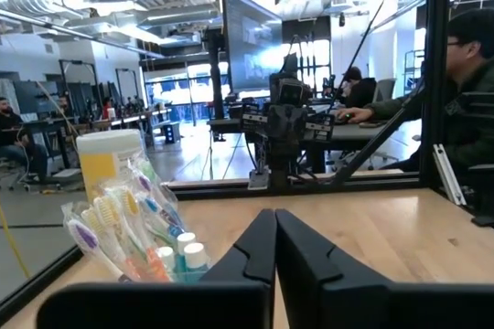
Question: Work out how much the end effector should move sideways and vertically to point at the white cap at (197, 259). I need it in inches. Count right and up as positive.
Answer: (-2.5, -5.9)

Question: How far is the white cap at (197, 259) from where the picture was taken (inches)?
Answer: 12.8

